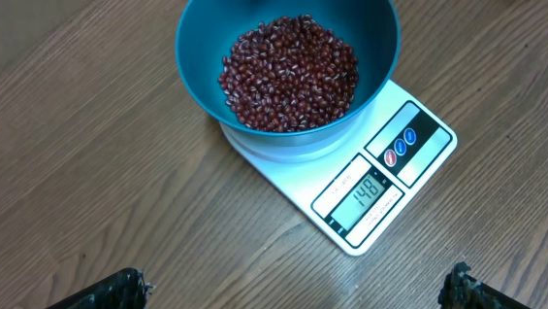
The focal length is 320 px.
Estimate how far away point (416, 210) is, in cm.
29.0
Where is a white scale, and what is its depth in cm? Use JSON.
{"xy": [351, 186], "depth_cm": 28.0}
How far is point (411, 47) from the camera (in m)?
0.342
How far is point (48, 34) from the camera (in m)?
0.378
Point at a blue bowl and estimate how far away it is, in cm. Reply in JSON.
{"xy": [215, 19], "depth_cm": 27.3}
